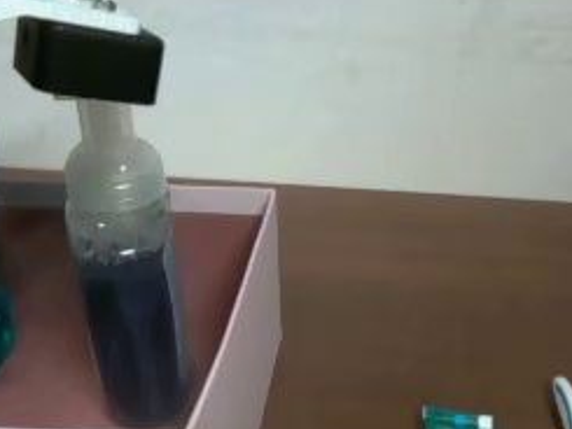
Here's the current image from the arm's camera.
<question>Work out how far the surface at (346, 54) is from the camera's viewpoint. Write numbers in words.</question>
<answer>fifty-nine centimetres</answer>
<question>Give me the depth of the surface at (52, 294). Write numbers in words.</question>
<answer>forty-four centimetres</answer>
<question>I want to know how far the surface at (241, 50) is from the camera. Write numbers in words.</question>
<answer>sixty-one centimetres</answer>
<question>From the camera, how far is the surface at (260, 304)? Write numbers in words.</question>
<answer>thirty-six centimetres</answer>
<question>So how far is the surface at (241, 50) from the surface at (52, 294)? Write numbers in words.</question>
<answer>twenty-six centimetres</answer>
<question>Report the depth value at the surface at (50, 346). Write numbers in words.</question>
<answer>forty-four centimetres</answer>
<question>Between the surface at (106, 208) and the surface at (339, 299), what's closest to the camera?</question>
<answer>the surface at (106, 208)</answer>
